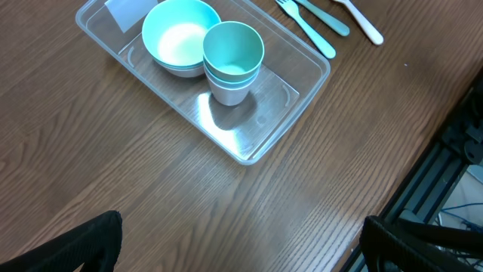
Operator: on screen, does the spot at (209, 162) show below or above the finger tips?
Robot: Above
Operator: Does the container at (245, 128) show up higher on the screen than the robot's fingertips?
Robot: Yes
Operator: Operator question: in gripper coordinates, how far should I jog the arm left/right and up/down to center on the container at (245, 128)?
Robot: 0.2 in to the right; 3.7 in down
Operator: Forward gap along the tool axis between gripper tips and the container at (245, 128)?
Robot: Approximately 11.8 in
